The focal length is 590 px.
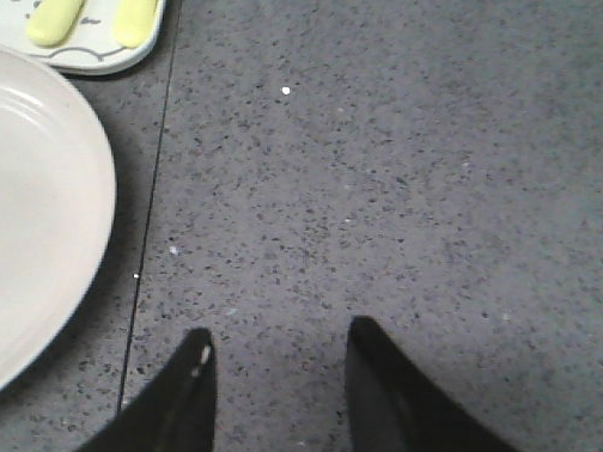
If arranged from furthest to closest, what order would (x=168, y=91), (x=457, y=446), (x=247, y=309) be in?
1. (x=168, y=91)
2. (x=247, y=309)
3. (x=457, y=446)

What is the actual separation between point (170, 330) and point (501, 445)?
0.20m

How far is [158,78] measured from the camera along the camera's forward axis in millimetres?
318

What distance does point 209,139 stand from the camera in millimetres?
302

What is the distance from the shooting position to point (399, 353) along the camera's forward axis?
0.10 metres

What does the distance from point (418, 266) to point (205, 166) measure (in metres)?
0.12

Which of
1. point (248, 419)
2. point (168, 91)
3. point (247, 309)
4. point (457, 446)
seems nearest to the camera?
point (457, 446)

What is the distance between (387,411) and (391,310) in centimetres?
18.8

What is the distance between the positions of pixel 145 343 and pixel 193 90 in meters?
0.14

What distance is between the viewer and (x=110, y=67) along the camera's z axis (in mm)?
304

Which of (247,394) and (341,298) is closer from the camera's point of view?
(247,394)

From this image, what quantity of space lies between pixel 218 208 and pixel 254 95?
0.241 ft

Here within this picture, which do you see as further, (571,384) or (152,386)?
(571,384)

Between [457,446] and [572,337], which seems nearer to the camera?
[457,446]

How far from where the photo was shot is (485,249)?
0.938ft

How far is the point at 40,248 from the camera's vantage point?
0.26 meters

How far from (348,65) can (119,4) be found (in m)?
0.14

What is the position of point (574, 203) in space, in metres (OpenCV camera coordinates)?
(0.136, -0.011, 0.303)

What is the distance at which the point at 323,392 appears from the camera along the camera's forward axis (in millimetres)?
248

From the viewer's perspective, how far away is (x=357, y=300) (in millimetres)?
268

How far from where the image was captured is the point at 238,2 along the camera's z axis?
351 mm

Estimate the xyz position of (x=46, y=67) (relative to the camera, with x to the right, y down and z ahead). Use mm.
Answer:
(-123, -76, 279)

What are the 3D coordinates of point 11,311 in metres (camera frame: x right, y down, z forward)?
(-0.124, 0.036, 0.249)
